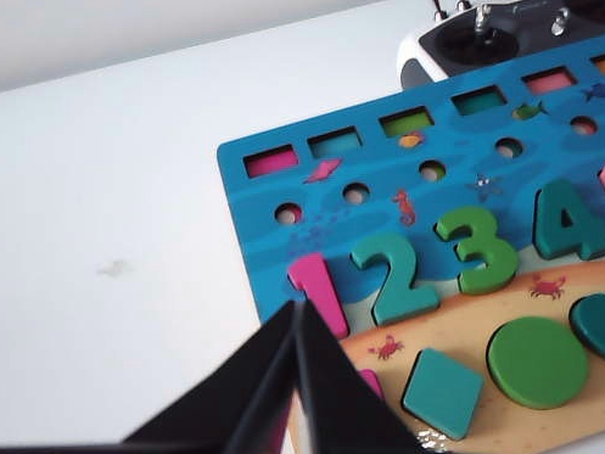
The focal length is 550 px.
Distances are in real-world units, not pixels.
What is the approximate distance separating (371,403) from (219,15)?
49.8 centimetres

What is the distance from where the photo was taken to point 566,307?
0.22 m

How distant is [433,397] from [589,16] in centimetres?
26.6

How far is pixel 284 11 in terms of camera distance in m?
0.54

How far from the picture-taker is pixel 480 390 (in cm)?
20.0

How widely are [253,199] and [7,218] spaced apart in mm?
193

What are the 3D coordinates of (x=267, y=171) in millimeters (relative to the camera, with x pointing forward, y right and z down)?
(274, -17, -28)

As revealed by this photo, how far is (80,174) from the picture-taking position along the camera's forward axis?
38.6 cm

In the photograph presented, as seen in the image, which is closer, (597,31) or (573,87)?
(573,87)

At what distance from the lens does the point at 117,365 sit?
10.61 inches

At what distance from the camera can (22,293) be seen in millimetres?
313

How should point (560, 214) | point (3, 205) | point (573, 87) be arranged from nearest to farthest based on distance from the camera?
point (560, 214), point (573, 87), point (3, 205)

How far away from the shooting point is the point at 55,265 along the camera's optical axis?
32.4 centimetres

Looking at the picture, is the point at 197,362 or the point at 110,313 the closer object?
the point at 197,362

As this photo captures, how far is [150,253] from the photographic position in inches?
12.57

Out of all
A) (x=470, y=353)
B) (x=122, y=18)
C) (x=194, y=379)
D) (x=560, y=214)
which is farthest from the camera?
(x=122, y=18)

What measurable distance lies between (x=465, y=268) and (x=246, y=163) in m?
0.12

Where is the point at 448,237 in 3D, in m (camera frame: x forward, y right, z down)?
(0.238, 0.064, 0.005)

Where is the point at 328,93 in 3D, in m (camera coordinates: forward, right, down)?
(0.431, 0.020, -0.105)

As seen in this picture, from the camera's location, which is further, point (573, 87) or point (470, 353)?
point (573, 87)

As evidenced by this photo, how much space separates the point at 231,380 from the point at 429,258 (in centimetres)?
15.3

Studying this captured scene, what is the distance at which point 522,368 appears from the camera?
20.3 cm

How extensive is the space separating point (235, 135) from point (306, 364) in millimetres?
313
